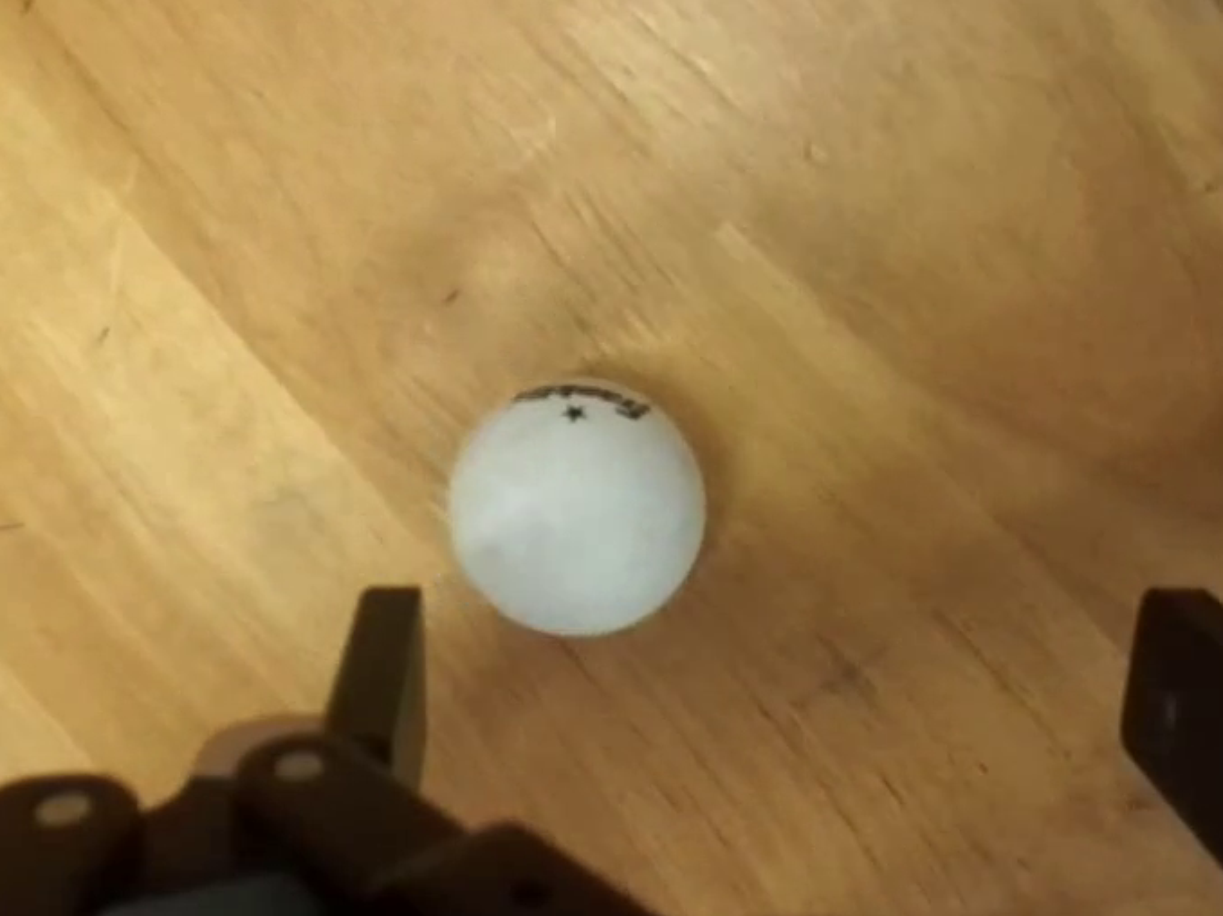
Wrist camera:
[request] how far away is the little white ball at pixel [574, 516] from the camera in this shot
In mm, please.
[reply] around 190 mm
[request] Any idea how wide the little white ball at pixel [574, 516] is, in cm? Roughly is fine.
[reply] around 4 cm
